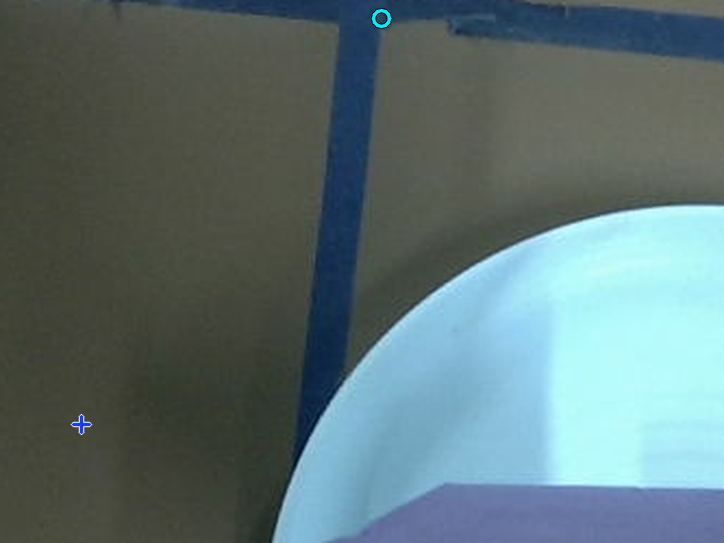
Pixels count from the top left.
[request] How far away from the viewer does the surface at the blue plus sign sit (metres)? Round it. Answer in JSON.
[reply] {"estimate_m": 0.26}
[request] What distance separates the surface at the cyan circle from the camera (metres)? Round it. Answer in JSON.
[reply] {"estimate_m": 0.25}
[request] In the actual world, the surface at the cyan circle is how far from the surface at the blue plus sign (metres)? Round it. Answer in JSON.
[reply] {"estimate_m": 0.12}
